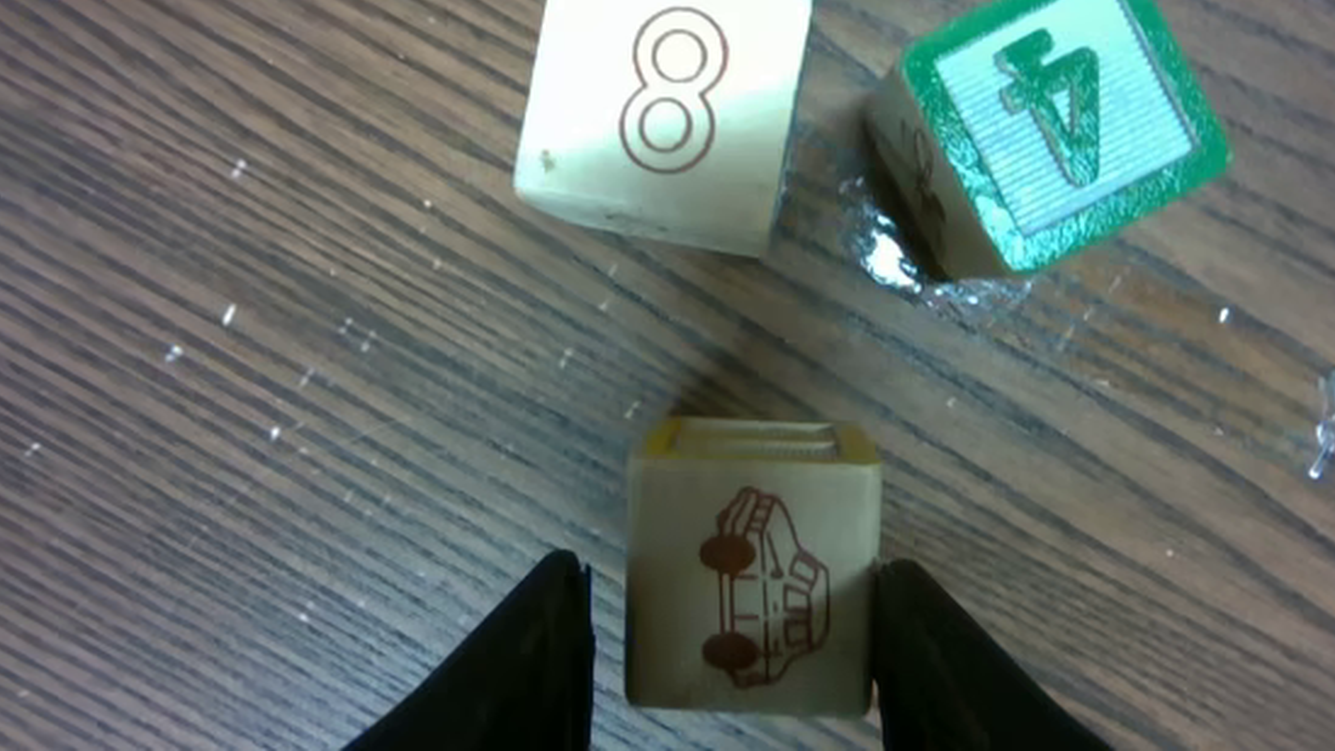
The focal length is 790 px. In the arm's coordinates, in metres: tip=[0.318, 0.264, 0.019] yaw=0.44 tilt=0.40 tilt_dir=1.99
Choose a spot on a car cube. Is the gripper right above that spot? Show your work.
Car cube: pixel (747, 569)
Going straight down, the gripper lands at: (749, 599)
Error right in the picture ≈ 0.000 m
Error up in the picture ≈ 0.007 m
Picture right, in the arm's axes = (cos(yaw), sin(yaw)) = (cos(0.44), sin(0.44)) = (0.905, 0.426)
Picture up, in the arm's axes = (-sin(yaw), cos(yaw)) = (-0.426, 0.905)
Move = error right × picture right + error up × picture up = 0.000 × (0.905, 0.426) + 0.007 × (-0.426, 0.905) = (-0.003, 0.006) m
Goal = tip + move = (0.318, 0.264) + (-0.003, 0.006) = (0.315, 0.270) m
Length of the move = √((-0.003)² + 0.006²) = 0.007 m
Lined up (within 0.02 m)? 0.007 < 0.02, so yes
